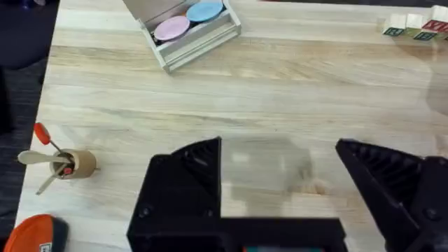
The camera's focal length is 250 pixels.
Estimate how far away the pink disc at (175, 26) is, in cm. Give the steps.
Physical size ≈ 7.9 cm
Opposite edges: (155, 37), (188, 20)
Size in pixels = √((188 - 155)² + (37 - 20)²) = 37 px
Depth = focal length · physical size / size in pixels = 250 · 7.9 / 37 = 53.4 cm
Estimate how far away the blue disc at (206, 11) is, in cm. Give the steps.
Physical size ≈ 7.9 cm
Opposite edges: (186, 13), (221, 10)
Size in pixels = √((221 - 186)² + (13 - 10)²) = 35 px
Depth = focal length · physical size / size in pixels = 250 · 7.9 / 35 = 56.4 cm
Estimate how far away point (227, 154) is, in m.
0.523
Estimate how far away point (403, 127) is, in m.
0.506
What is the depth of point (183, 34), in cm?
52.7
